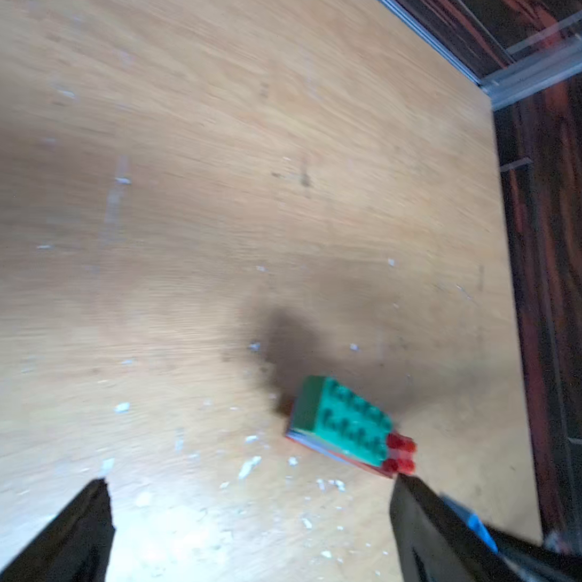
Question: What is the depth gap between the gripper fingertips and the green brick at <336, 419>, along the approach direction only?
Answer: 9.3 centimetres

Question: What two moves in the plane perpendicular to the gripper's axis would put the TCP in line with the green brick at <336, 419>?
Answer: Right: 5.2 centimetres, down: 6.9 centimetres

